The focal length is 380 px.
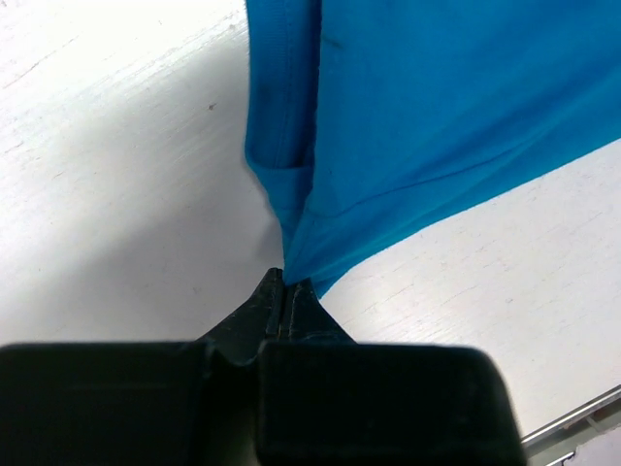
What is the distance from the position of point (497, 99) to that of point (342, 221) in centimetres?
7.7

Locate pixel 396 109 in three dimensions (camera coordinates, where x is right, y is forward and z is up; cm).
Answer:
(3.5, 14.1, 4.7)

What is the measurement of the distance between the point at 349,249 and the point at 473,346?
0.109m

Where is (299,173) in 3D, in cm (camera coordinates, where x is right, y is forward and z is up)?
(-0.1, 14.6, 2.4)

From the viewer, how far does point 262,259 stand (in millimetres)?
162

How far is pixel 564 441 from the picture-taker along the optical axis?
280mm

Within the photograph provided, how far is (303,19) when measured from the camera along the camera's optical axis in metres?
0.122

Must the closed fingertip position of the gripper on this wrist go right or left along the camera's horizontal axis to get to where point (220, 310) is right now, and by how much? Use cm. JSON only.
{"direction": "left", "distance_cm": 3.1}

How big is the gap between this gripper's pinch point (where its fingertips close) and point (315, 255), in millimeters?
16

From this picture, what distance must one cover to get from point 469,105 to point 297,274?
0.092m

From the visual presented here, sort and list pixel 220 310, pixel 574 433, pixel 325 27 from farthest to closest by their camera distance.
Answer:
1. pixel 574 433
2. pixel 220 310
3. pixel 325 27

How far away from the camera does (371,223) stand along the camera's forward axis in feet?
0.521

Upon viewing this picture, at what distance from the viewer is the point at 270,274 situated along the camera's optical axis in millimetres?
137

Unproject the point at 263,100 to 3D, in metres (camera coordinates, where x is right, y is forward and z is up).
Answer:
(-0.014, 0.133, 0.048)

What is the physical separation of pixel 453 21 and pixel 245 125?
0.264 ft

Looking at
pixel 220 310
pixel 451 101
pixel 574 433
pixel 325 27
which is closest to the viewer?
pixel 325 27

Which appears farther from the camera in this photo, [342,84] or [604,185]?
[604,185]

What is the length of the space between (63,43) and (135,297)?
95mm

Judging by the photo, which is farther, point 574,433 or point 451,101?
point 574,433

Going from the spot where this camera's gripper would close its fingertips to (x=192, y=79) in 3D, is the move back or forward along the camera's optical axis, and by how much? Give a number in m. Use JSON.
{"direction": "back", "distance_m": 0.023}

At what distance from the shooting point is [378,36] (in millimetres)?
127

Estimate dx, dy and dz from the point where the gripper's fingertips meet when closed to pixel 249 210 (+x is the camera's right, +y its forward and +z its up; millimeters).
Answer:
(-16, 1, 27)

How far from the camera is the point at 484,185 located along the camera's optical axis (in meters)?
0.167

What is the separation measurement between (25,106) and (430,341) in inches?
8.03

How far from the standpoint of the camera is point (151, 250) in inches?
5.94

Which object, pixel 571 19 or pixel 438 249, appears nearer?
pixel 571 19

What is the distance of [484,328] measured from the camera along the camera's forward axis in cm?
20.9
